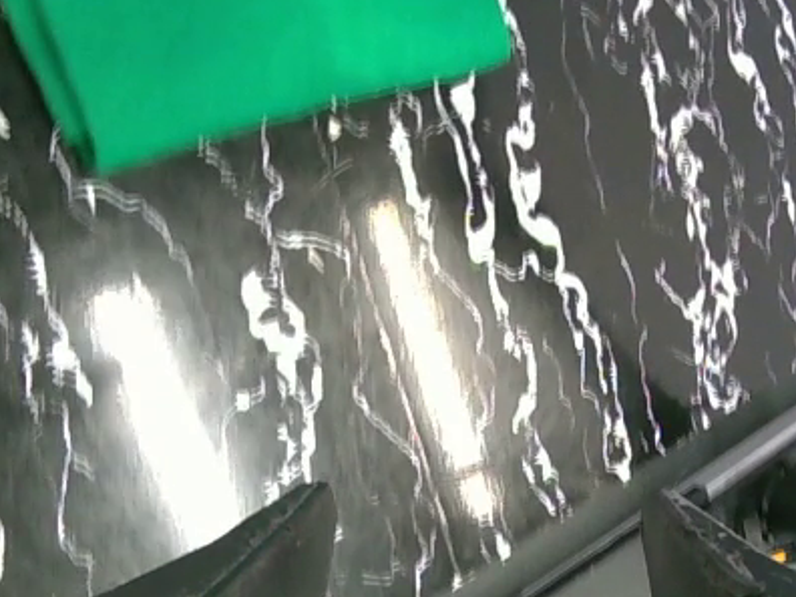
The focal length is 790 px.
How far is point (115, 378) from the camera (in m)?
0.34
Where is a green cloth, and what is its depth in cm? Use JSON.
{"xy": [169, 29], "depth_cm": 31.5}
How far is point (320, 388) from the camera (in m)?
0.40
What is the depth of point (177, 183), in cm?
34.8
